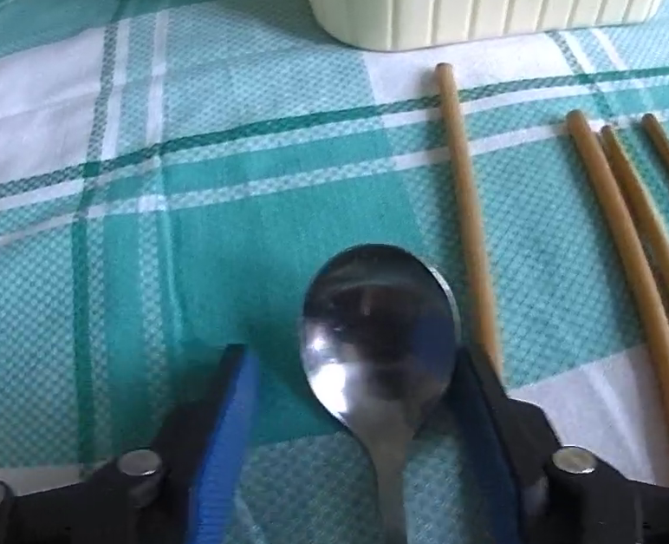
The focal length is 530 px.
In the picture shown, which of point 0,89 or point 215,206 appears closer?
point 215,206

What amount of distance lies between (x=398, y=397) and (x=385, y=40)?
0.126m

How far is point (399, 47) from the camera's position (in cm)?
17.9

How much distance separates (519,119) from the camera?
6.43 inches

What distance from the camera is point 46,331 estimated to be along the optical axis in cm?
13.6

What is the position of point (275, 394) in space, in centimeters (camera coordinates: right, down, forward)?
(-1.4, 2.9, 12.6)

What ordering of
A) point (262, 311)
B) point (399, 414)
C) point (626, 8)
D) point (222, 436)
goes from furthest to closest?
point (626, 8)
point (262, 311)
point (399, 414)
point (222, 436)

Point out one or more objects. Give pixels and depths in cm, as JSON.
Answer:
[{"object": "checked tablecloth", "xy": [9, 169], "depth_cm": 16.6}, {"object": "metal spoon", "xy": [377, 334], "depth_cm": 11.3}]

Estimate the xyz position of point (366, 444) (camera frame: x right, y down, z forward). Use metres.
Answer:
(0.007, 0.039, 0.117)

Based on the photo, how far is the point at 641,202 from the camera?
0.141 metres

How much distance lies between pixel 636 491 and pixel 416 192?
104 mm

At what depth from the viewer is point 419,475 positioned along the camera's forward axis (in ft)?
0.378

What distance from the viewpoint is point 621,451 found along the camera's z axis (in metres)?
0.112

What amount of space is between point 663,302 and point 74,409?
0.160 meters

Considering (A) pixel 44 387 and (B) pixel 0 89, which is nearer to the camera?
(A) pixel 44 387

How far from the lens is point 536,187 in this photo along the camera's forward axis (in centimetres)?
15.0

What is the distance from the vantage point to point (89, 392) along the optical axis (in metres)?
0.128

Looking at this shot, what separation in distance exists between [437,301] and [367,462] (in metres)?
0.040
